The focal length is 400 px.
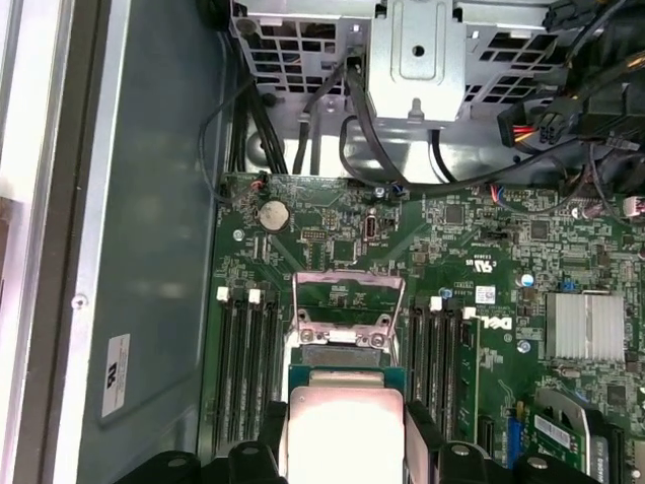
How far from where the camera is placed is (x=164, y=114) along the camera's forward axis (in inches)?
7.54

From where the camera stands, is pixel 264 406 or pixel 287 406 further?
pixel 264 406

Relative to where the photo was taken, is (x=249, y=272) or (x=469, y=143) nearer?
(x=249, y=272)

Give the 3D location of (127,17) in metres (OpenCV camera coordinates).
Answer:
(-0.065, -0.075, 0.134)

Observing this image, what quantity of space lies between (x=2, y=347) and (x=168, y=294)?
7.12 inches

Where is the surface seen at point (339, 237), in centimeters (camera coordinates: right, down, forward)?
(1.1, -0.3, 27.4)

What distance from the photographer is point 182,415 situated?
24.0cm

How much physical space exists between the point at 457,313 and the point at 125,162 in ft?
0.68

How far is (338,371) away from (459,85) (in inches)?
5.85

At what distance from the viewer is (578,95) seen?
0.19 metres

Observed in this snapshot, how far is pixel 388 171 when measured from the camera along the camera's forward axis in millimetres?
237

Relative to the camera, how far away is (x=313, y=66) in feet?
0.84

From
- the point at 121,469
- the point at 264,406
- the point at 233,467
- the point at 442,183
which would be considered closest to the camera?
the point at 233,467

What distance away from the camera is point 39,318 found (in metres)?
0.12

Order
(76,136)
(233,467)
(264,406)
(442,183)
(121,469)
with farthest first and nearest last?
(442,183)
(264,406)
(121,469)
(76,136)
(233,467)

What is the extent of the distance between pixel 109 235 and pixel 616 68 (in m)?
0.24

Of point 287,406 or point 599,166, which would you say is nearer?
point 287,406

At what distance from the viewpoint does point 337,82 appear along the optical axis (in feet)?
0.90

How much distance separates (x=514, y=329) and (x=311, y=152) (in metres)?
0.19

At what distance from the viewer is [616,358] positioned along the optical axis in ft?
0.84

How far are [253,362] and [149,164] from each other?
145mm

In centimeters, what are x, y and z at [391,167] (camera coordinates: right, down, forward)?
(4.0, -4.3, 23.4)

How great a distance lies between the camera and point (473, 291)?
268 millimetres
